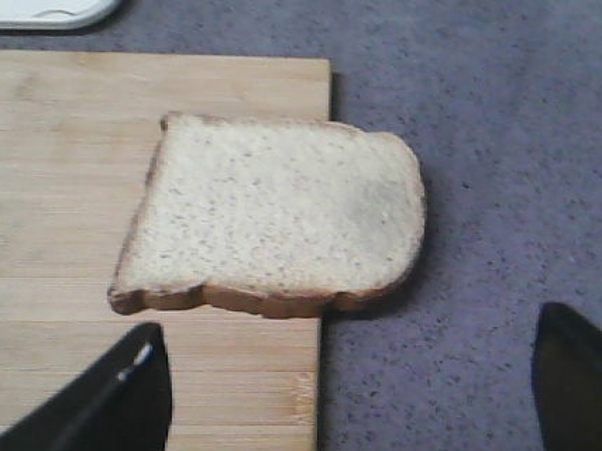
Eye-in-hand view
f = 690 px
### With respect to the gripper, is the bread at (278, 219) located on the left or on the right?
Left

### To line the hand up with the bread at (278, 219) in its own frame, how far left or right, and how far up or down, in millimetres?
Left 35 millimetres, down 63 millimetres

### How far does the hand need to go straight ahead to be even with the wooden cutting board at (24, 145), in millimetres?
254 millimetres

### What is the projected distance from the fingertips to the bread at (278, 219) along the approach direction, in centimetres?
20.1 centimetres

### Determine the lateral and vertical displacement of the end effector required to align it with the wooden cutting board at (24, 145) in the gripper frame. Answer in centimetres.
Left 17.5 centimetres, down 4.5 centimetres

